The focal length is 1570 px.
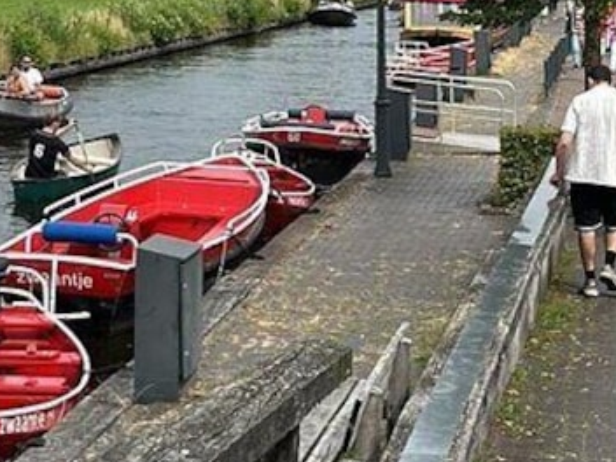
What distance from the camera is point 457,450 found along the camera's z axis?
6864 millimetres

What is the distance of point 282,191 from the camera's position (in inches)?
785

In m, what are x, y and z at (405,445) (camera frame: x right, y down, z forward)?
(0.38, 0.84, 6.31)

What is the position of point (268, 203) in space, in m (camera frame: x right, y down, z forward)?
(-0.48, -0.33, 19.19)

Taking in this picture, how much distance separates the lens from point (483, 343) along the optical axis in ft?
27.1

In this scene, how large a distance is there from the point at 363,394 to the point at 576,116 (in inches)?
183

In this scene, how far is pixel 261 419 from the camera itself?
4.04 meters

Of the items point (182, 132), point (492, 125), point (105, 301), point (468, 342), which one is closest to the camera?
point (468, 342)

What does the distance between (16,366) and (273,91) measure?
30.2 metres

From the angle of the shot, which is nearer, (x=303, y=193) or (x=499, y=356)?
(x=499, y=356)

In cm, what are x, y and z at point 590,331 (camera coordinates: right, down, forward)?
(195, 69, 1114)

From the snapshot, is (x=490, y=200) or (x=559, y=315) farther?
(x=490, y=200)

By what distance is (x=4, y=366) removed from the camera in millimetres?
11619

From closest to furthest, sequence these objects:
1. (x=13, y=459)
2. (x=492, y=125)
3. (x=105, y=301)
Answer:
1. (x=13, y=459)
2. (x=105, y=301)
3. (x=492, y=125)

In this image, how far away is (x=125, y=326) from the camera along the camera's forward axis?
15511mm

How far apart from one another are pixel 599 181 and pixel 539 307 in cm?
118

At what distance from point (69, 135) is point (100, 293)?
13345mm

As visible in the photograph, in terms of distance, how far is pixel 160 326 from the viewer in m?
10.4

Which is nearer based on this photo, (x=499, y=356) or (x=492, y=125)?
(x=499, y=356)

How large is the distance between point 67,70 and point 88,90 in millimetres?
3377

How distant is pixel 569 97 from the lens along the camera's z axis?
99.3ft

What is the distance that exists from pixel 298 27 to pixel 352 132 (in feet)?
152

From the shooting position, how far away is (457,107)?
954 inches
